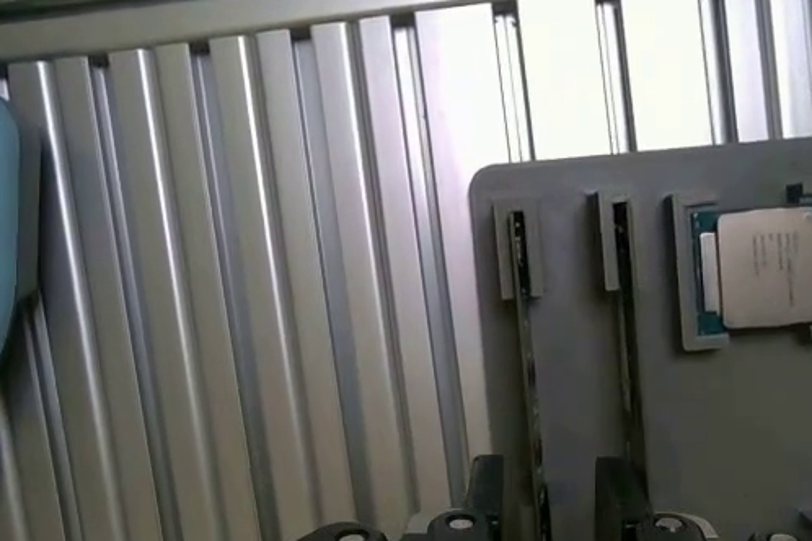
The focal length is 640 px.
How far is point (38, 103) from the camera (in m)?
0.251
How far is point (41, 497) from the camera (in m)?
0.262
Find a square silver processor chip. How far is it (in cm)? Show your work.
Position in the image: (768, 248)
Endpoints: (767, 208), (775, 325)
Size in the image = √((775 − 767)² + (325 − 208)²) = 117 px
Physical size ≈ 4.2 cm
Depth = focal length × physical size ÷ size in the image = 640 × 4.2 ÷ 117 = 23.0 cm
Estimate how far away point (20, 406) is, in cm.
26.0
